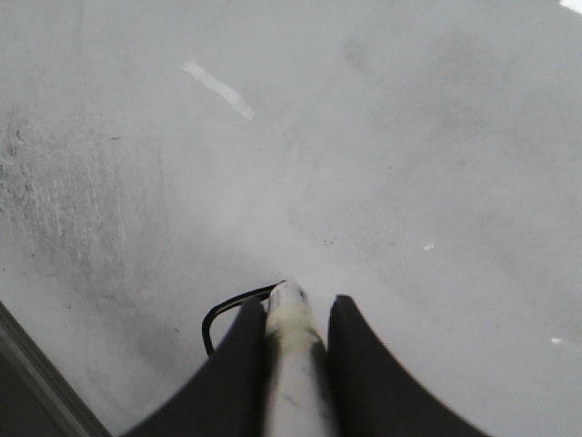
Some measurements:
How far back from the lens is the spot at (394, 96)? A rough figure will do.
Around 7 inches.
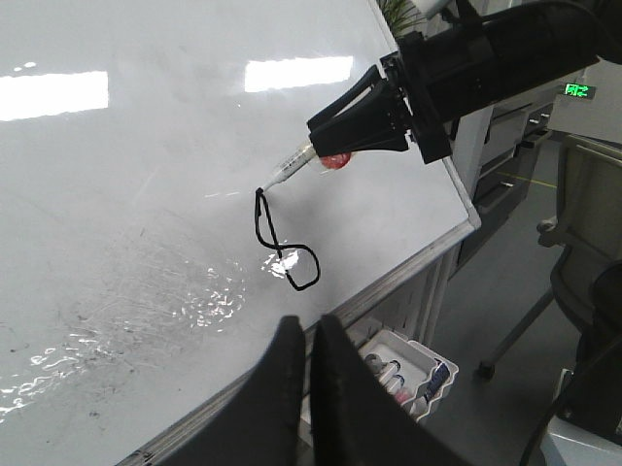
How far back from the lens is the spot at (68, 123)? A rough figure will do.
Around 13 inches.
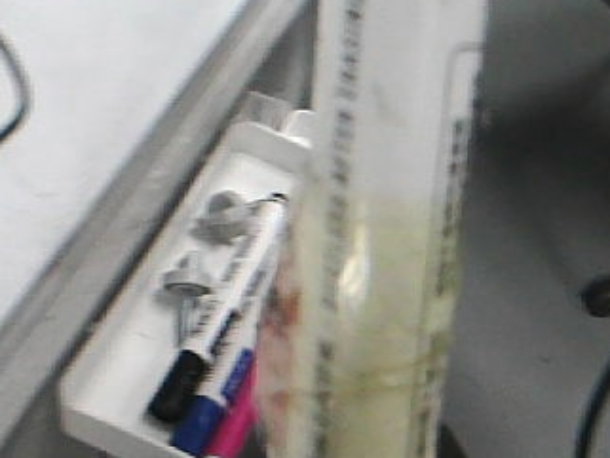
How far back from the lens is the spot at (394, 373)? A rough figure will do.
Around 3 inches.
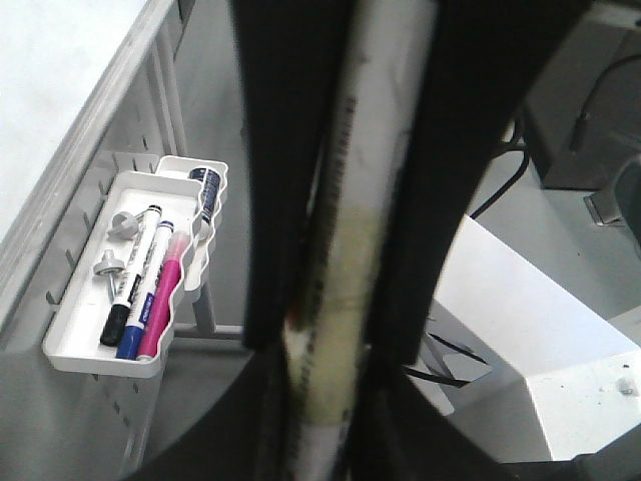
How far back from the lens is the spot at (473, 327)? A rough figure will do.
Around 17 inches.
